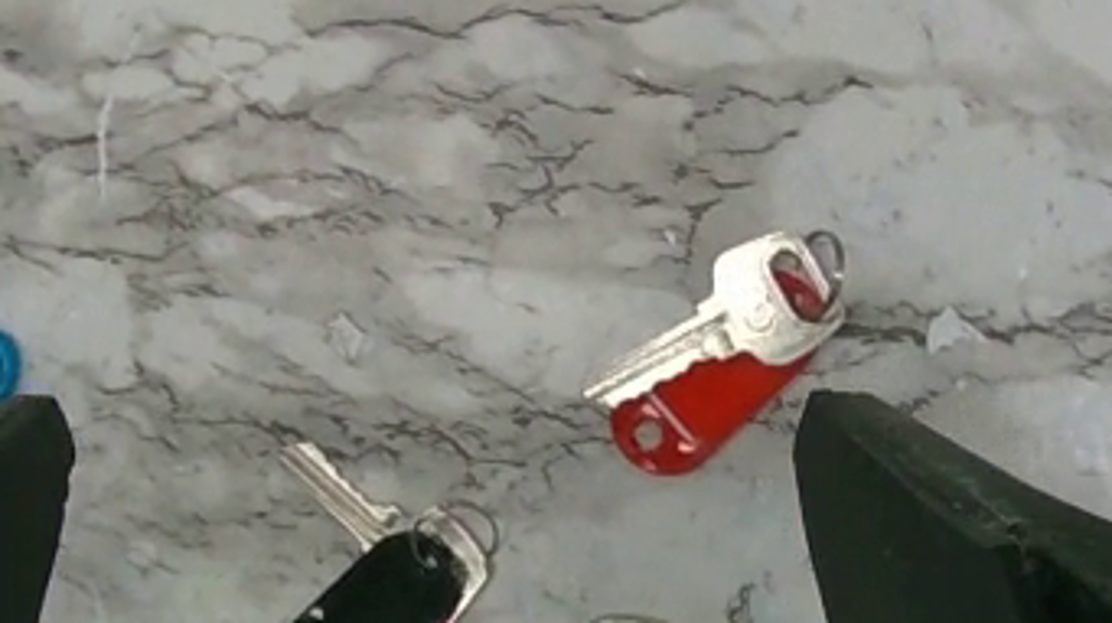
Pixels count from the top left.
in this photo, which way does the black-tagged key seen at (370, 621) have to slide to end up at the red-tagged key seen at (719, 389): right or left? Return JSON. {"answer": "right"}
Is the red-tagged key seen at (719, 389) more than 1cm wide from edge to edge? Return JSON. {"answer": true}
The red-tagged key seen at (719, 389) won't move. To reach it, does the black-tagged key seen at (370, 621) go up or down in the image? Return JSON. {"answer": "up"}
